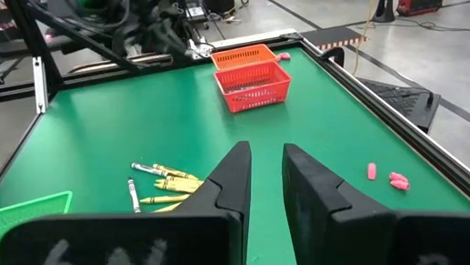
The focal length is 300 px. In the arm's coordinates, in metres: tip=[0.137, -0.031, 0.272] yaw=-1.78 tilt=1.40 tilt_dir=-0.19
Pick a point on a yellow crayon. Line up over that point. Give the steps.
Yellow crayon: pixel (161, 199)
Where the gripper would land: below the picture
Error right in the picture ≈ -0.158 m
Error up in the picture ≈ 0.231 m
Picture right, in the arm's axes = (cos(yaw), sin(yaw)) = (cos(-1.78), sin(-1.78)) = (-0.208, -0.978)
Picture up, in the arm's axes = (-sin(yaw), cos(yaw)) = (0.978, -0.208)
Move = error right · picture right + error up · picture up = -0.158 · (-0.208, -0.978) + 0.231 · (0.978, -0.208) = (0.259, 0.106) m
New position = tip + move = (0.137, -0.031) + (0.259, 0.106) = (0.396, 0.075) m
Distance to move = √(0.259² + 0.106²) = 0.280 m
Already lined up (within 0.02 m)? 0.280 ≥ 0.02, so no
